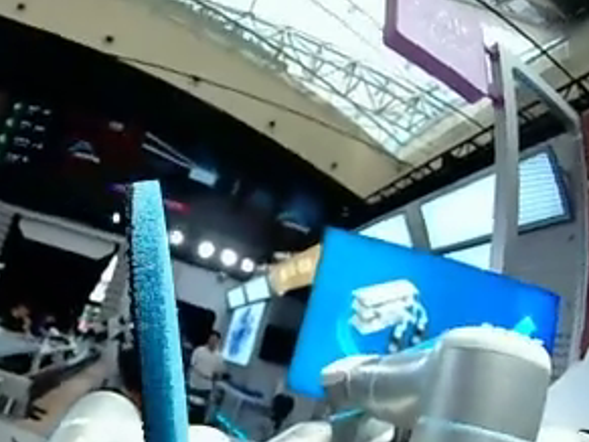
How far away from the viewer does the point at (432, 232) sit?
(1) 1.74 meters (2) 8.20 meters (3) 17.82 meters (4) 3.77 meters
4
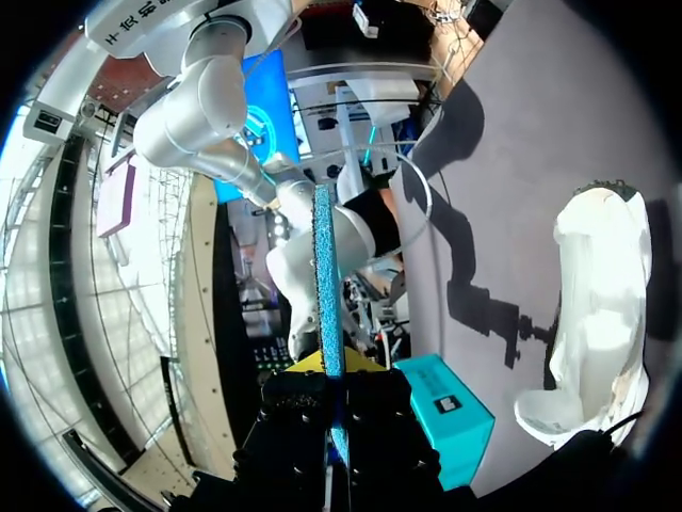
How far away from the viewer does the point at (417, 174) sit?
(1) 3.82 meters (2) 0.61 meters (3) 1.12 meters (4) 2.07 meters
2
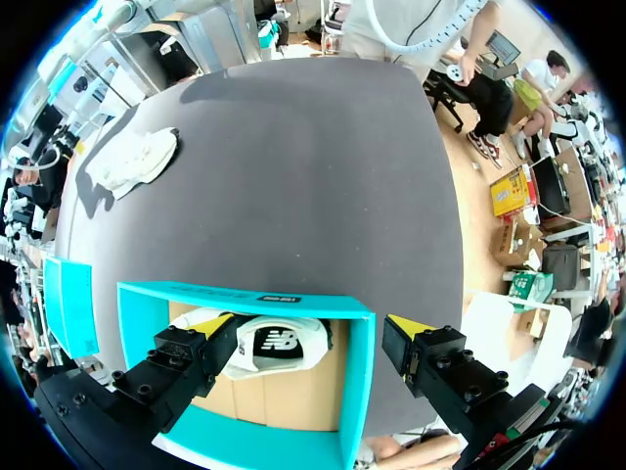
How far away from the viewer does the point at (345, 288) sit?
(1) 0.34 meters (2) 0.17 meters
1
